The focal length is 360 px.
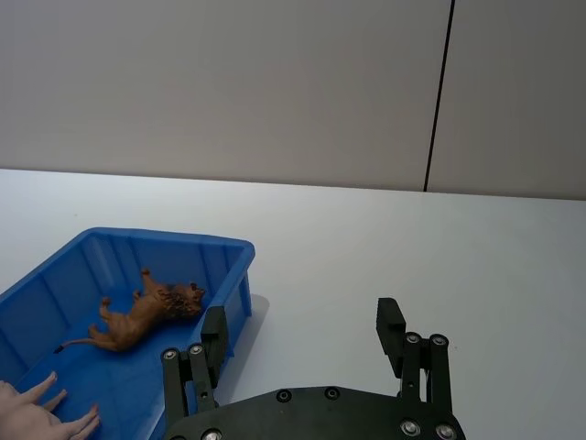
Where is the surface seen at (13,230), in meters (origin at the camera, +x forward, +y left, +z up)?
(0.500, 0.389, -0.014)

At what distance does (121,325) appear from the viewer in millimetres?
307

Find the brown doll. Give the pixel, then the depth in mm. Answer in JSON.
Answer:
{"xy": [147, 316], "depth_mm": 314}

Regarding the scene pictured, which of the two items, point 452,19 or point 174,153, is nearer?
point 452,19

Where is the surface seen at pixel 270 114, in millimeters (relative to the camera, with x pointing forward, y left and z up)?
(531, 30, 156)

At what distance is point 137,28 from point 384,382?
0.543m

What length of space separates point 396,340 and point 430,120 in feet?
1.350

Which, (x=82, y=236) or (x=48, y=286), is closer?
(x=48, y=286)

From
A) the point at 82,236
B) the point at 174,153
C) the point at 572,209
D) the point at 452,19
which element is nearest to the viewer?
the point at 82,236

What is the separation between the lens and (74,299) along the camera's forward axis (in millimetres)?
335

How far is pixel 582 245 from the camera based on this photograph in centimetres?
41.0

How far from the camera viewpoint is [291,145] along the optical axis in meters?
0.549

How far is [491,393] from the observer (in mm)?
266

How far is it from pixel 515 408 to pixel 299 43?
17.85 inches

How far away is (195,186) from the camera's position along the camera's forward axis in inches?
22.86

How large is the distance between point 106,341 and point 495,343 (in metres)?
0.332

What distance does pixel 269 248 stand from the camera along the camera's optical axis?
43.5cm

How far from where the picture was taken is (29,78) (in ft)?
1.901
